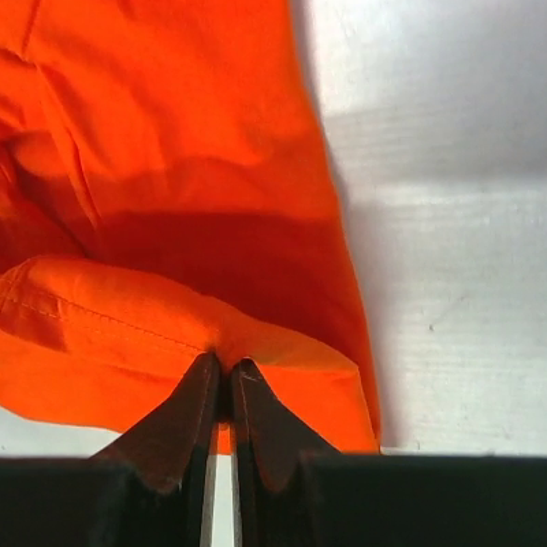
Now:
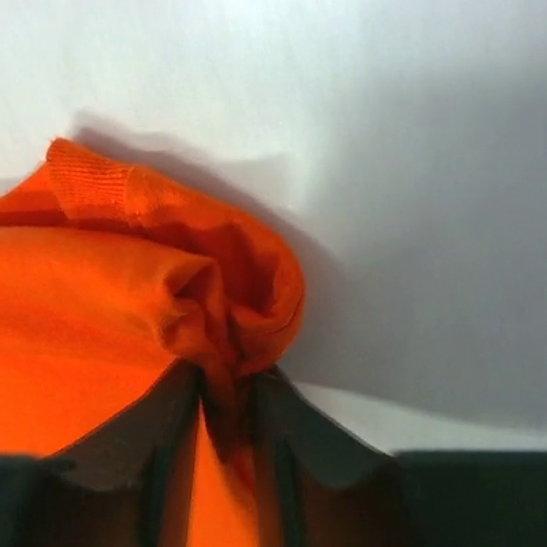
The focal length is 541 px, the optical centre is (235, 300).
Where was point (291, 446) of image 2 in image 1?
on the gripper
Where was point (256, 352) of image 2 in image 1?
moved
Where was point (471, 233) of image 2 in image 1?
[441, 83]
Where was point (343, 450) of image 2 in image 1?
on the gripper
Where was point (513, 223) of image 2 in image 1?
[468, 70]
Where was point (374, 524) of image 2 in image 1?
on the gripper
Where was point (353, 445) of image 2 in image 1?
on the gripper
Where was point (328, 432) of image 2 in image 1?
on the gripper
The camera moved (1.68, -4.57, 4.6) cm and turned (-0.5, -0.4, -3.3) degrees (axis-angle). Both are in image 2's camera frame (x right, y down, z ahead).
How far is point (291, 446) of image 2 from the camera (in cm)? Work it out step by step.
Same point in image 1: it moves with the camera, so can't triangulate
Depth: about 8.3 cm
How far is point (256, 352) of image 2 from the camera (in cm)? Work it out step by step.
Same point in image 1: it moved, so can't triangulate
Depth: about 13.5 cm
